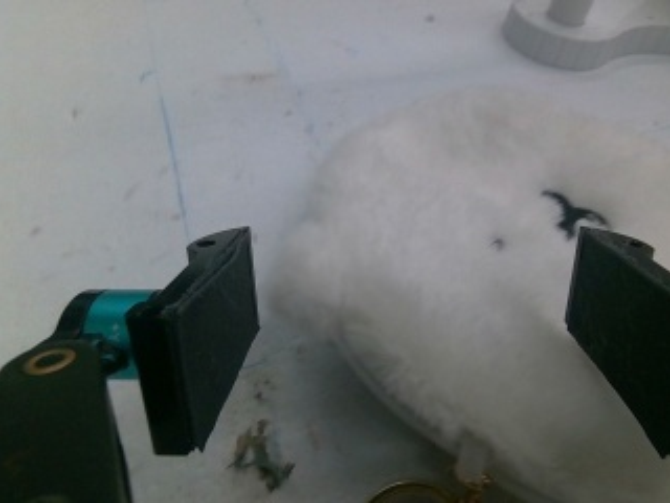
**The pouch seen at (516, 315) closer than 0.26 m to the lens? Answer in JSON.**
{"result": true}

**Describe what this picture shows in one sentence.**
A fluffy white item with small black markings lies on a scuffed white surface, seen between the two black jaws of a gripper.

**how far away is the spot at (440, 168) from the camera in this shot
(Unit: meters) Roughly is fine. Answer in JSON.**
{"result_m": 0.17}

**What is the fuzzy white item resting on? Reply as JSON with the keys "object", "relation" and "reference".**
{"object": "fuzzy white item", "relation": "on", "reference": "white surface"}

**From the camera's point of view, which is nearer: the spot at (317, 154) or the spot at (147, 434)? Answer in JSON.**
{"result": "spot at (147, 434)"}

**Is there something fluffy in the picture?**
Yes, there is.

